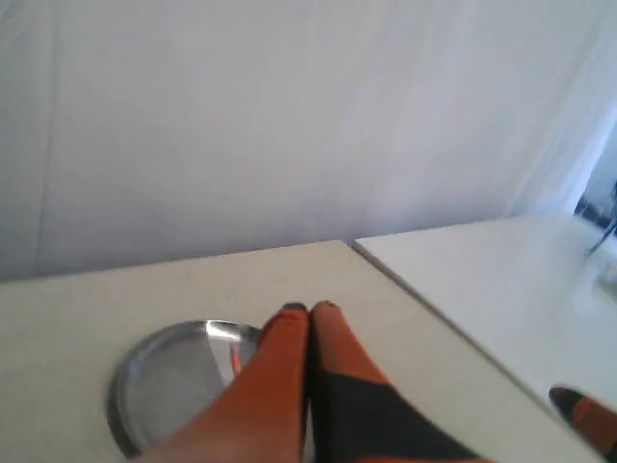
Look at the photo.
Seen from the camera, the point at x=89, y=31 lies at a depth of 61 cm.
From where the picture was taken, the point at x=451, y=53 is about 97 cm away.
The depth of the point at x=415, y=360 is 73 cm.
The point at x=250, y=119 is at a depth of 80 cm.
